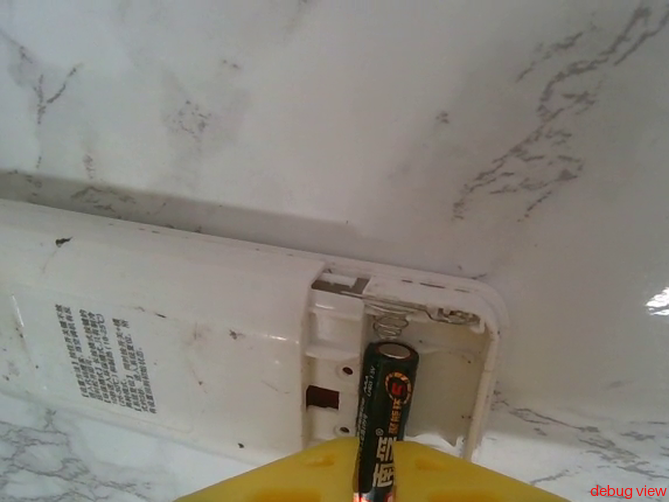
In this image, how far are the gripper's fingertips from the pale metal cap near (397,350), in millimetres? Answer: ~26 millimetres.
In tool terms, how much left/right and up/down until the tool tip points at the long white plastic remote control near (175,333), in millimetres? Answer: 40 millimetres left; 25 millimetres up.
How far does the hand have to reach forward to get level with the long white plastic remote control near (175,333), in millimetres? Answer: ~8 millimetres.
